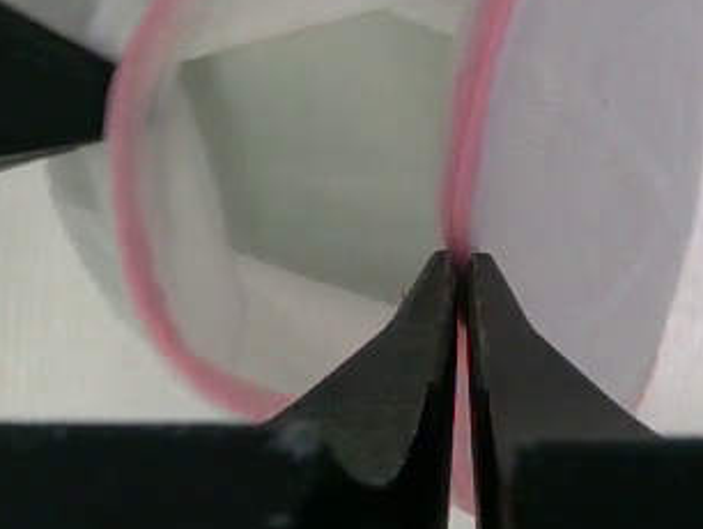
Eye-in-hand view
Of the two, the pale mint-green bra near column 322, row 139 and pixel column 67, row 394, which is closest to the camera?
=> the pale mint-green bra near column 322, row 139
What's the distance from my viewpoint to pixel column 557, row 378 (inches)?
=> 3.7 in
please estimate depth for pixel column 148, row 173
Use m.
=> 0.247 m
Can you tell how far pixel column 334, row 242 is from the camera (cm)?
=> 27.3 cm
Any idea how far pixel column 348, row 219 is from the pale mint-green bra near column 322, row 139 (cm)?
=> 2.5 cm
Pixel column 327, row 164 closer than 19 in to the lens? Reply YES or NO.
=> YES
